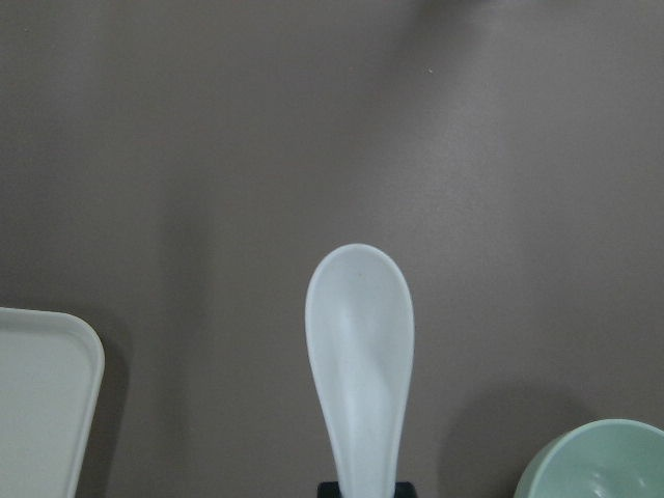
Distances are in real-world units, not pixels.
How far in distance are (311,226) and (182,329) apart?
118 millimetres

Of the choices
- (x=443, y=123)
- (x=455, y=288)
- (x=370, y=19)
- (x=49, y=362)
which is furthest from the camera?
(x=370, y=19)

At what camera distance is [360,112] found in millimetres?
409

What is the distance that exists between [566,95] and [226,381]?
1.276ft

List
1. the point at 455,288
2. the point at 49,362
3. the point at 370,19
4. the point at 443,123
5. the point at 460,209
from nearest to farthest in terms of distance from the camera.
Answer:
the point at 49,362 → the point at 455,288 → the point at 460,209 → the point at 443,123 → the point at 370,19

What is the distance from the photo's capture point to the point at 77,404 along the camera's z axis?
298 millimetres

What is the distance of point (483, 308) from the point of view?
0.36 metres

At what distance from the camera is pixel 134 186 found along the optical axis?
1.173 feet

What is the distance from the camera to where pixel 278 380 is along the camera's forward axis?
12.63 inches

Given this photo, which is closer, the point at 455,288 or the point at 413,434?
the point at 413,434

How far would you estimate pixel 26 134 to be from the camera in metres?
0.36

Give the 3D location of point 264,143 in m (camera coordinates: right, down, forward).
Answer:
(-0.055, -0.086, 0.385)

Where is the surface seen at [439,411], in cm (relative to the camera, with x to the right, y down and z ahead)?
(7.2, 10.8, 32.7)

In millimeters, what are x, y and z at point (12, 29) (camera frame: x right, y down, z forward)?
(-263, -183, 394)

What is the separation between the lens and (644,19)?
0.50m

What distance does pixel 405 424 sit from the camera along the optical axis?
1.054 feet

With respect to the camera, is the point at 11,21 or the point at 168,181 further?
the point at 11,21

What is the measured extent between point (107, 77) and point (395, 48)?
0.25m

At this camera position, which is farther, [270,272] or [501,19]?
[501,19]

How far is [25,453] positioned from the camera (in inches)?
11.19

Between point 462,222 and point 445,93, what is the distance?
4.92 inches

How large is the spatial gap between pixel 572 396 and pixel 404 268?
149 mm

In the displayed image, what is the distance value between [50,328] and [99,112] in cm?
17.2
